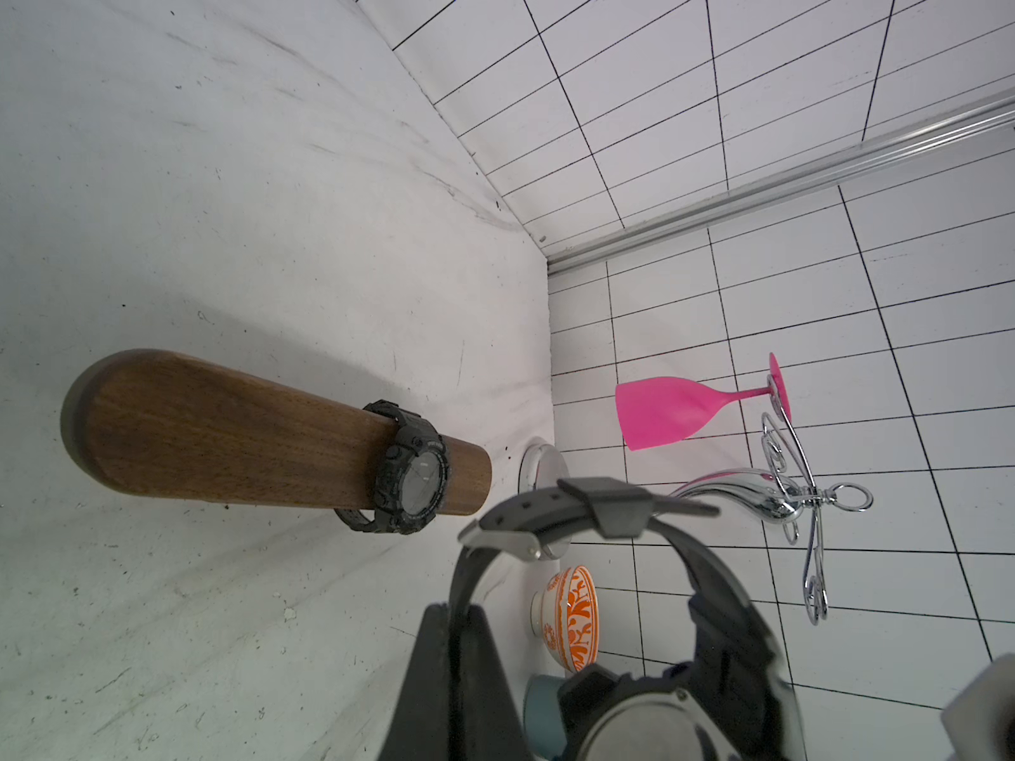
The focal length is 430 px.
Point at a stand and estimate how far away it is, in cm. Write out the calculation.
Location: (226, 448)
Opposite edges: (64, 400), (373, 480)
Apparent size = sqrt((373 - 64)^2 + (480 - 400)^2) = 319 px
Actual size ≈ 13.2 cm
Depth = focal length * actual size / apparent size = 430 * 13.2 / 319 = 17.8 cm
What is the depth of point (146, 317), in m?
0.224
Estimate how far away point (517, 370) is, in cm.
61.9
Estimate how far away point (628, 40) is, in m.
0.479
